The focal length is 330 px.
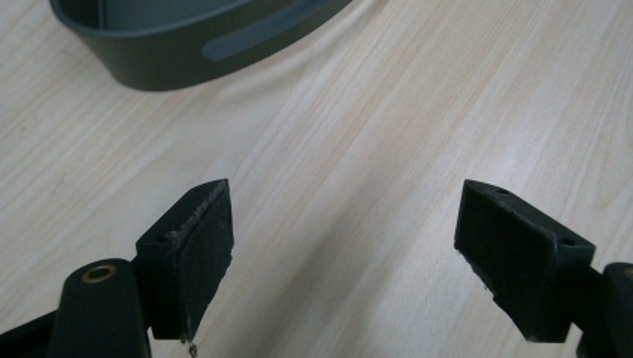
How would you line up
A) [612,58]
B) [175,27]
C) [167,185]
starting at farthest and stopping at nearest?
[612,58], [167,185], [175,27]

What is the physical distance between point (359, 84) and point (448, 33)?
0.203 ft

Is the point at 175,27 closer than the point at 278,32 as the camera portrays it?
Yes

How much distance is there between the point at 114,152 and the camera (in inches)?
5.95

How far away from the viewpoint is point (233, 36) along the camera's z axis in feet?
0.473

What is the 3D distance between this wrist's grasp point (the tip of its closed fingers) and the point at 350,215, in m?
0.039

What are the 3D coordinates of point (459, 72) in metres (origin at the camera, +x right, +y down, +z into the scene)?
(0.077, -0.058, 0.174)

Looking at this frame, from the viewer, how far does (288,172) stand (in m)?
0.154

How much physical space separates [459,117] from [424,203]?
5.1cm

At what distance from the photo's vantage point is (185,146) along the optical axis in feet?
0.506

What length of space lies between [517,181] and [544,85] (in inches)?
2.34

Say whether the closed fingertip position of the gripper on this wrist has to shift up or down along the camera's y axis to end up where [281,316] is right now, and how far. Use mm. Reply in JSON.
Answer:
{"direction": "down", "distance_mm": 51}

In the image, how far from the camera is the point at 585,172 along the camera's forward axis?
0.163m

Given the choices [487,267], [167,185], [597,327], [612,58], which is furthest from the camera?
[612,58]

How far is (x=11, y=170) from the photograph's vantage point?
5.75 inches

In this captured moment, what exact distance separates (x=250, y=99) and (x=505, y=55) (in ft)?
0.465

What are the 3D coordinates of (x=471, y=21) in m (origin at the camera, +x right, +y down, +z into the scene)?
(0.088, -0.090, 0.183)

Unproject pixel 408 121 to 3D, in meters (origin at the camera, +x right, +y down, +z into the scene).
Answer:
(0.046, -0.029, 0.164)

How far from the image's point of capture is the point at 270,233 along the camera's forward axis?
14.6cm

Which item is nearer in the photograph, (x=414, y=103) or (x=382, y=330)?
(x=382, y=330)

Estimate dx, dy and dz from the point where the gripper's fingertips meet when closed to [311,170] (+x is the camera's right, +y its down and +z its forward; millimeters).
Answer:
(-12, -11, 41)

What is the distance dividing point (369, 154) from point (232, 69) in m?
0.081

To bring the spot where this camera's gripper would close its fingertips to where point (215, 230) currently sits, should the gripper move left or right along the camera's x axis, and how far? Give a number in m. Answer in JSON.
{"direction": "left", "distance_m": 0.037}

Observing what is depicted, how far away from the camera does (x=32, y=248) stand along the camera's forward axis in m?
0.138

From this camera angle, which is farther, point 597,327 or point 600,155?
point 600,155

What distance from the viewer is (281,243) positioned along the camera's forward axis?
0.476ft

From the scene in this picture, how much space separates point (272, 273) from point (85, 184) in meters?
0.095
